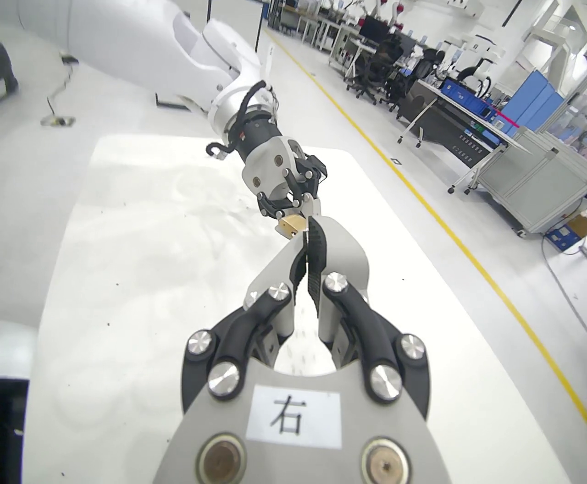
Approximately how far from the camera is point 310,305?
1.006 feet

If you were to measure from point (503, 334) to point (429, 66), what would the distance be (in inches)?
164.97

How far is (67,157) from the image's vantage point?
1.256 m

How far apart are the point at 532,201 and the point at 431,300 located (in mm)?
2914

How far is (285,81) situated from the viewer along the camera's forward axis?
3394 millimetres

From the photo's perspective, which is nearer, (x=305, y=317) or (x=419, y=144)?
(x=305, y=317)

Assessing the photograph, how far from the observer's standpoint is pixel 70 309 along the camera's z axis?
227 mm

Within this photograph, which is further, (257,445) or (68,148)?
(68,148)

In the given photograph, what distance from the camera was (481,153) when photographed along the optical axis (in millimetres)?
2288

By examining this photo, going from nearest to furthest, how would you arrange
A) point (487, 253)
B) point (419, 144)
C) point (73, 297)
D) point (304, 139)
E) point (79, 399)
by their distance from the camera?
1. point (79, 399)
2. point (73, 297)
3. point (487, 253)
4. point (304, 139)
5. point (419, 144)

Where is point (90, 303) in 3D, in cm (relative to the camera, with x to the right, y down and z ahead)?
(-24.5, 8.4, 23.7)

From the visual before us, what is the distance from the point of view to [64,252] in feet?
0.859

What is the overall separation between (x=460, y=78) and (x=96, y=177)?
4.426 m

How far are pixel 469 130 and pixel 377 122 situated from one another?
1303 millimetres

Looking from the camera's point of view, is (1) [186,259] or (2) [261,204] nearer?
(2) [261,204]

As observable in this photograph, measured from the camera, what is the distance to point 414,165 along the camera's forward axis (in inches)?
103.29

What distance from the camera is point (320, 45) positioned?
5.015 metres

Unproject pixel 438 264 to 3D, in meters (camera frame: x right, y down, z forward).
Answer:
(1.013, 0.236, 1.564)

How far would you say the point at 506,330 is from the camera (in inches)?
52.12

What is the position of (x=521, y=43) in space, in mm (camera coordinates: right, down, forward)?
(4867, -4116, 4160)

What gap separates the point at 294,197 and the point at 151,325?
0.725ft

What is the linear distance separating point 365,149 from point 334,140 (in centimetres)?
38.6

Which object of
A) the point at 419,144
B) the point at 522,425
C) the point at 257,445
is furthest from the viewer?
the point at 419,144
